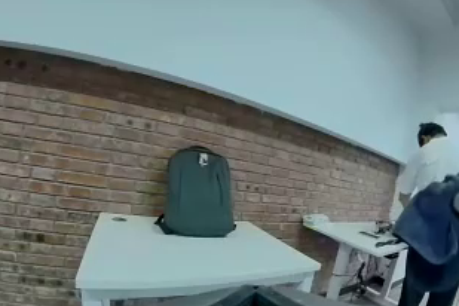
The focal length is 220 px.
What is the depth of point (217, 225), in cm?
90.8
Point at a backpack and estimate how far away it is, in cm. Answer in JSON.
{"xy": [199, 193], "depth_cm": 91.3}
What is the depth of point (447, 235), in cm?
20.4
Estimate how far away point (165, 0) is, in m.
0.812
